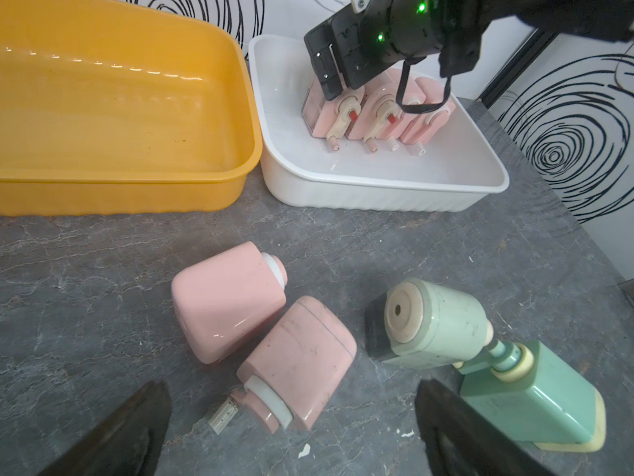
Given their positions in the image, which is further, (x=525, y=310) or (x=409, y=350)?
(x=525, y=310)

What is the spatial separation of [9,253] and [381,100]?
0.423 m

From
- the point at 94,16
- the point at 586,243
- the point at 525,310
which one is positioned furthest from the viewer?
the point at 586,243

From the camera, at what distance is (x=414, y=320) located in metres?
0.215

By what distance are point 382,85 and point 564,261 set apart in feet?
1.337

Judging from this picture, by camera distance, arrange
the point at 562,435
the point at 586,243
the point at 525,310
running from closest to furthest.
the point at 562,435 → the point at 525,310 → the point at 586,243

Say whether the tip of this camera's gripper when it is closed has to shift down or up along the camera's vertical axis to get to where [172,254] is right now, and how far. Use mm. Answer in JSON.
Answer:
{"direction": "up", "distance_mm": 36}

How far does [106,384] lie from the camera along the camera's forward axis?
0.589 feet

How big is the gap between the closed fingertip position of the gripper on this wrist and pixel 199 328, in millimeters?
87

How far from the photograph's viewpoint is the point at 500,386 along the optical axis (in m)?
0.251

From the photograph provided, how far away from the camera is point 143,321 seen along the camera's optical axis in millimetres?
208

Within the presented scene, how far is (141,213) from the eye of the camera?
250 mm

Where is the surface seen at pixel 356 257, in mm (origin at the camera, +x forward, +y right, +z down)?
(325, 46, 22)

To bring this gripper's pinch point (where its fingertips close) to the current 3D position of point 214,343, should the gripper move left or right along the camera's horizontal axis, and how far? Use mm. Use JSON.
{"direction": "left", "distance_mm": 53}

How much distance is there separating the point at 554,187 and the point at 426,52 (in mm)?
620

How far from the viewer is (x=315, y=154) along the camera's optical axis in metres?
0.383

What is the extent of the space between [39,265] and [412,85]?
1.573 ft

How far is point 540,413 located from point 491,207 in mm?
337

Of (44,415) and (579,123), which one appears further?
(579,123)

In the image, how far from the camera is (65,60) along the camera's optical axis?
291 millimetres

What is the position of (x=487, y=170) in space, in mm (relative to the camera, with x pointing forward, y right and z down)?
(415, 246, -92)

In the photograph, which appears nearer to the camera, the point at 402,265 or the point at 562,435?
the point at 562,435

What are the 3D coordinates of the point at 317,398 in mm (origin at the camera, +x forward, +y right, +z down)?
(159, -1, 90)

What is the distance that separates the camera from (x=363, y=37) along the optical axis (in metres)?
0.267

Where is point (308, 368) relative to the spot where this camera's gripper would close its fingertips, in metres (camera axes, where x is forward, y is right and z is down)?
(0.070, 0.003, 0.025)

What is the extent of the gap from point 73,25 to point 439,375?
0.542 meters

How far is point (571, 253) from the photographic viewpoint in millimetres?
503
